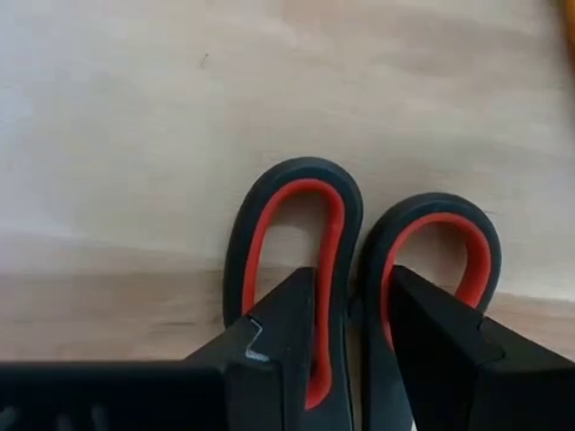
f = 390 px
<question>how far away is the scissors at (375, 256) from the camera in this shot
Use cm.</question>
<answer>Around 9.7cm</answer>
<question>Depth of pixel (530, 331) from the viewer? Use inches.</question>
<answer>Around 4.7in</answer>
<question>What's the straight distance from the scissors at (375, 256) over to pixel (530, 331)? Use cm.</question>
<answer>Around 6.6cm</answer>
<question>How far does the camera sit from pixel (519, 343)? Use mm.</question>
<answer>Around 60mm</answer>
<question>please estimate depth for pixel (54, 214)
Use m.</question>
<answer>Around 0.103m</answer>
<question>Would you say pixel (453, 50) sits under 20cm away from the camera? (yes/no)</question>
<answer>Yes</answer>
